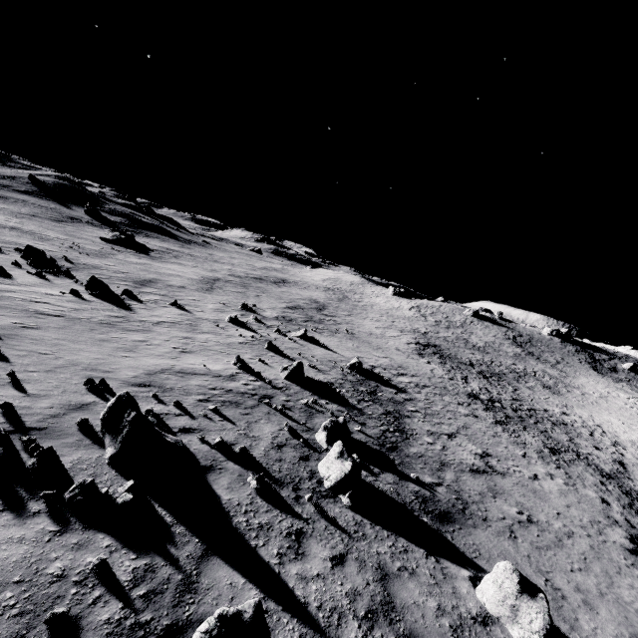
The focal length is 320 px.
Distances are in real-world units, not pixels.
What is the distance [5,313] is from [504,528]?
22664 mm

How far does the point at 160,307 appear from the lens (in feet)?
87.5

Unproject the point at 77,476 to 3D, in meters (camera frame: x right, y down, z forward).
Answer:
(-5.20, 3.37, 6.86)

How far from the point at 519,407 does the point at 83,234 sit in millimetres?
71418

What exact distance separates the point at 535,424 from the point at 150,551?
31.6 meters

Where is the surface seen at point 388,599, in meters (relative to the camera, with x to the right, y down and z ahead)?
(1.49, 6.02, 6.84)

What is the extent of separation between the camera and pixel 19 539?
5148mm

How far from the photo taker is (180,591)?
539cm

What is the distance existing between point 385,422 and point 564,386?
4656 centimetres

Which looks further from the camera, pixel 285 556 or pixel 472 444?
pixel 472 444

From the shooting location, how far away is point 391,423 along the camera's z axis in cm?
1806

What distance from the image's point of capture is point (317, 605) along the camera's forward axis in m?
6.09

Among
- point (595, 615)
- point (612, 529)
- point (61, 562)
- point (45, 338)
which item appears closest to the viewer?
point (61, 562)

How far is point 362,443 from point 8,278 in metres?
25.1

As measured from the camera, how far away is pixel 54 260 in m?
30.2

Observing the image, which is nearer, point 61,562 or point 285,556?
point 61,562

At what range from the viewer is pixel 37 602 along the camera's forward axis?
4.46 metres

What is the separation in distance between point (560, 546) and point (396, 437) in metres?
7.18

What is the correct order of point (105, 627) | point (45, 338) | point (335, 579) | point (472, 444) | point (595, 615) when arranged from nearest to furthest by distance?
point (105, 627), point (335, 579), point (595, 615), point (45, 338), point (472, 444)

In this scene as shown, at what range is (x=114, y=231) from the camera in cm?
6122

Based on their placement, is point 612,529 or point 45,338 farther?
point 612,529

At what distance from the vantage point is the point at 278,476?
384 inches

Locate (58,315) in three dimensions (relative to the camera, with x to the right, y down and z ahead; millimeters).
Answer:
(-13586, -182, 16625)
